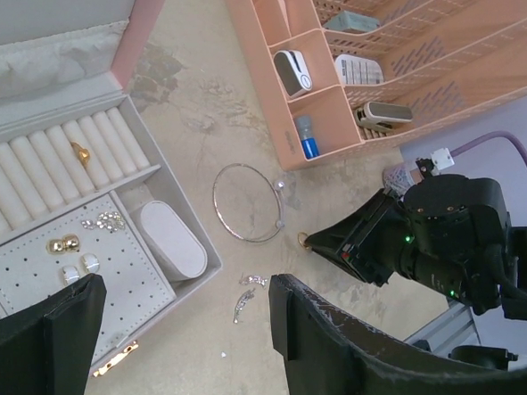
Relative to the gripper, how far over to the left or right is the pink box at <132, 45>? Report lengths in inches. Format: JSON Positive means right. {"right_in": -2.0}
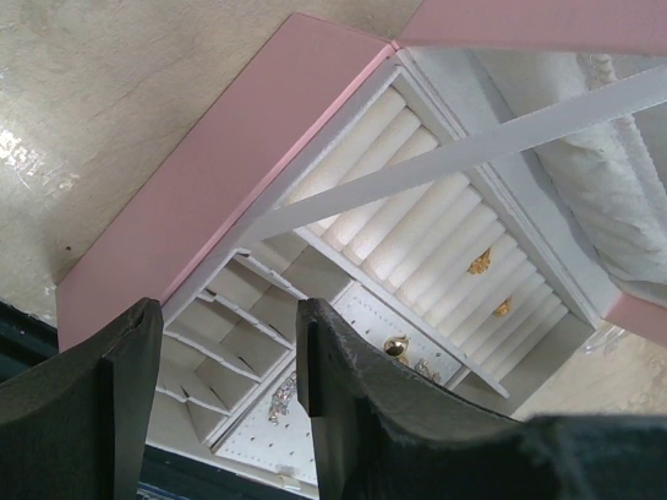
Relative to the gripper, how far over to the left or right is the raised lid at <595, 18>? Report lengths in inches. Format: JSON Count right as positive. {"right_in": 3.3}
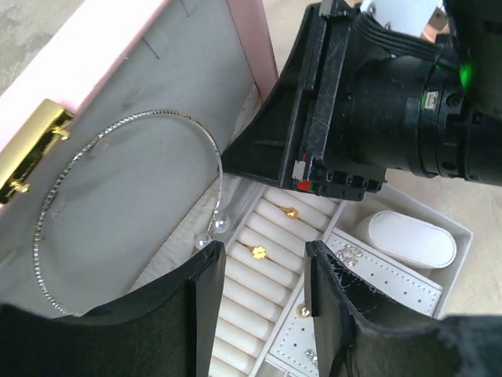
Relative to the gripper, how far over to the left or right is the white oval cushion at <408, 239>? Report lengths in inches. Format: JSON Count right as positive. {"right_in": 4.0}
